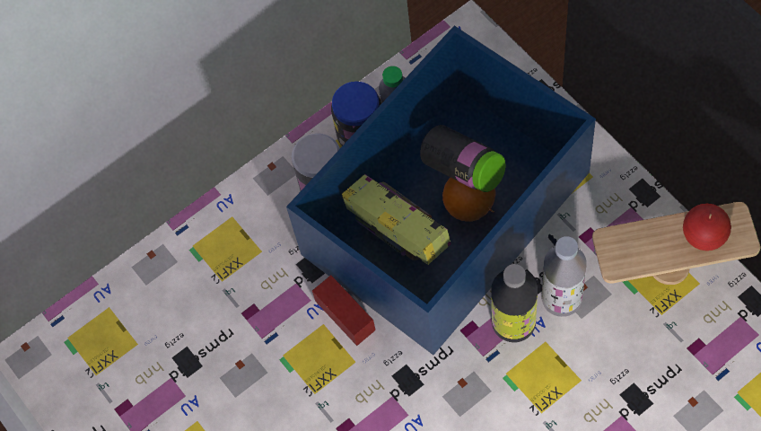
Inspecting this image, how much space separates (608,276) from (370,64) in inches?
34.57

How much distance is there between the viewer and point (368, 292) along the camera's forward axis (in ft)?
6.942

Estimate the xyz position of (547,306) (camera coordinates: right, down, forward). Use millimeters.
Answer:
(245, 133, 2136)

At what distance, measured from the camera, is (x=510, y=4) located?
334.2cm

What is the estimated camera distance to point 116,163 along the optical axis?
245.2cm

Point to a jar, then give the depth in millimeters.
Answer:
[462,158], 2106 millimeters

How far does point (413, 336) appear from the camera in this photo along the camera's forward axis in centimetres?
213.2

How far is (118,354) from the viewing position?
7.135 feet

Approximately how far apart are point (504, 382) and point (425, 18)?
1.416 meters

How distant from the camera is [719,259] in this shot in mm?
2066

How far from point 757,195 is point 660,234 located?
0.513m

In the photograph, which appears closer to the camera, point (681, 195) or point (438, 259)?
point (438, 259)

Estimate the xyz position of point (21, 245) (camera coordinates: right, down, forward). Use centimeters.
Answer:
(-60.1, 5.0, 244.4)

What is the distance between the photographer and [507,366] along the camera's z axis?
212.0cm

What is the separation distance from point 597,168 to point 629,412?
0.392m

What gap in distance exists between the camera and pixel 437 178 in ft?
7.400

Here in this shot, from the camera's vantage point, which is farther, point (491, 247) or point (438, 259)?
point (438, 259)

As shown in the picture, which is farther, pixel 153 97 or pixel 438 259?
pixel 153 97
